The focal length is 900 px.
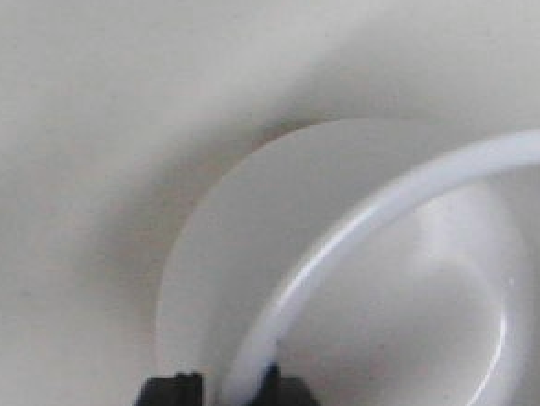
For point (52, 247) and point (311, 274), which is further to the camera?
point (52, 247)

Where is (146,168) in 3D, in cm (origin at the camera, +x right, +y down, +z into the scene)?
(-3.0, -0.8, 21.4)

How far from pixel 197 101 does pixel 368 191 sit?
0.113 meters

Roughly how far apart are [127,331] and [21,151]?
0.050 meters

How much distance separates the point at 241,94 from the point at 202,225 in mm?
33

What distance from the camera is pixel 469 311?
7.65 inches

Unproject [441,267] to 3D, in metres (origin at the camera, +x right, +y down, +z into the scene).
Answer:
(0.036, 0.014, 0.193)

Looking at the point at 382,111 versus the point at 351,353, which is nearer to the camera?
the point at 351,353

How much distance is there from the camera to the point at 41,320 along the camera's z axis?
0.208 meters

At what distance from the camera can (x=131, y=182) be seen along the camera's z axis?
0.213 meters

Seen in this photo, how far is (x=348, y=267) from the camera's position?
192 mm

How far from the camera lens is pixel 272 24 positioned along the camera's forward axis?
22.0cm

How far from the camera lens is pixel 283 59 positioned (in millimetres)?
220

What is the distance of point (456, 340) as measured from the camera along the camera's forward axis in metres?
0.195

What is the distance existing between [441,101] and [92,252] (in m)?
0.091

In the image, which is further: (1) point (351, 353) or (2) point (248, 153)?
(2) point (248, 153)

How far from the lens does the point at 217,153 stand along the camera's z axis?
21.6 centimetres

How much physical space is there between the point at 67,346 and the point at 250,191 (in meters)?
0.056

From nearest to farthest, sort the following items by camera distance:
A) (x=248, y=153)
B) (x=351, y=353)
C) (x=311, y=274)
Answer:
(x=311, y=274) < (x=351, y=353) < (x=248, y=153)

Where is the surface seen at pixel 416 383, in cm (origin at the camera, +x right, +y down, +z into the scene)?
(3.1, 3.9, 19.5)

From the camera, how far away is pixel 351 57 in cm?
22.1

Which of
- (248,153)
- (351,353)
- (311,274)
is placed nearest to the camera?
(311,274)
